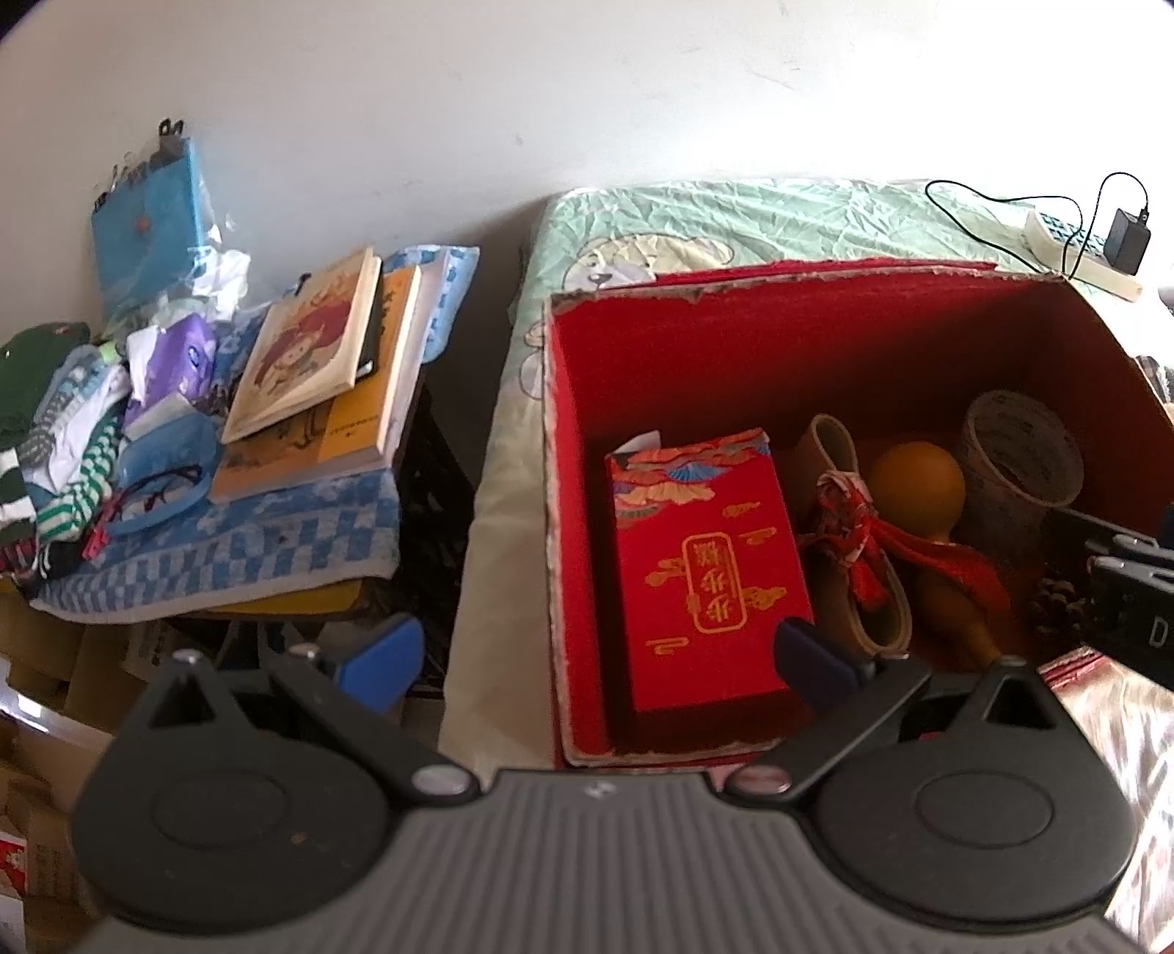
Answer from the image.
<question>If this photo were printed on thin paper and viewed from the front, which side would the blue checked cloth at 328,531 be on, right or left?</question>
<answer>left</answer>
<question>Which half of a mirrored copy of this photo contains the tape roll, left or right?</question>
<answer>left</answer>
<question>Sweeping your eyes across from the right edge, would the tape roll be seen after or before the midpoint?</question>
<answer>before</answer>
